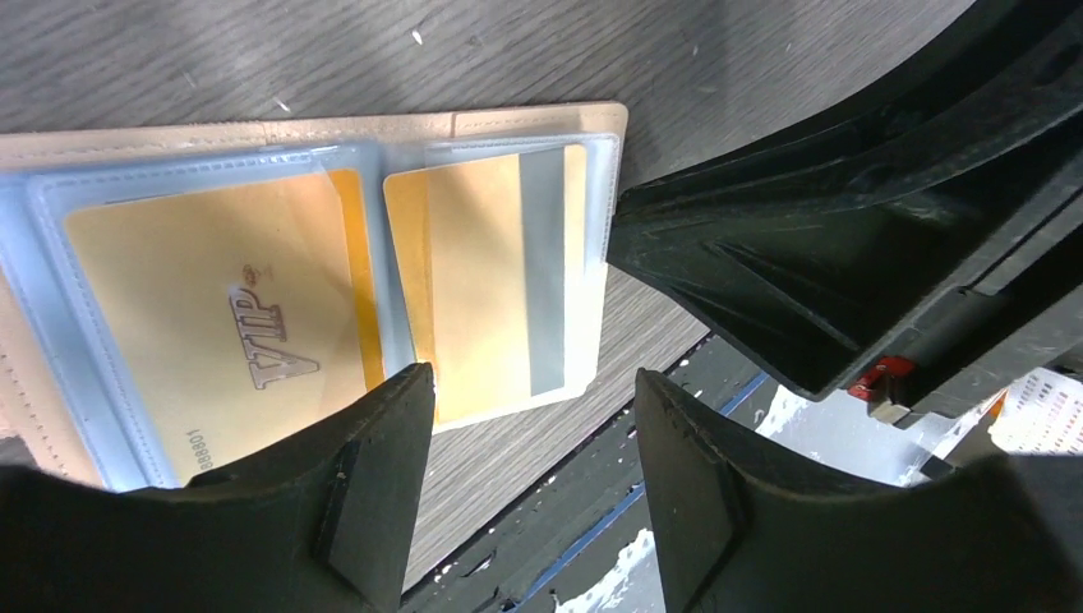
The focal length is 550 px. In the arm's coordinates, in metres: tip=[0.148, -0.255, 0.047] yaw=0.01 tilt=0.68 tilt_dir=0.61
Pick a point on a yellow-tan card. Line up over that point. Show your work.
Yellow-tan card: pixel (227, 268)
Spot straight below the gripper: (476, 327)
Gap right in the picture ~ -0.061 m
Gap up in the picture ~ 0.036 m
Picture right, in the arm's axes = (cos(yaw), sin(yaw)) = (cos(0.01), sin(0.01)) = (1.000, 0.010)
Picture up, in the arm's axes = (-sin(yaw), cos(yaw)) = (-0.010, 1.000)
Move = gap right * picture right + gap up * picture up = -0.061 * (1.000, 0.010) + 0.036 * (-0.010, 1.000) = (-0.061, 0.035) m
Target = tip + move = (0.148, -0.255) + (-0.061, 0.035) = (0.087, -0.220) m
Distance to move = sqrt((-0.061)**2 + 0.035**2) = 0.070 m
Already lined up (within 0.02 m)? 0.070 >= 0.02, so no
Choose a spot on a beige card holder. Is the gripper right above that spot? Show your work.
Beige card holder: pixel (32, 402)
Spot straight below the gripper: (476, 327)
Gap right in the picture ~ -0.104 m
Gap up in the picture ~ 0.014 m (measured in the arm's xy plane; from this camera angle, the point appears below the landing spot)
Picture right, in the arm's axes = (cos(yaw), sin(yaw)) = (cos(0.01), sin(0.01)) = (1.000, 0.010)
Picture up, in the arm's axes = (-sin(yaw), cos(yaw)) = (-0.010, 1.000)
Move = gap right * picture right + gap up * picture up = -0.104 * (1.000, 0.010) + 0.014 * (-0.010, 1.000) = (-0.104, 0.013) m
Target = tip + move = (0.148, -0.255) + (-0.104, 0.013) = (0.044, -0.242) m
Distance to move = sqrt((-0.104)**2 + 0.013**2) = 0.105 m
Lined up (within 0.02 m)? 0.105 >= 0.02, so no
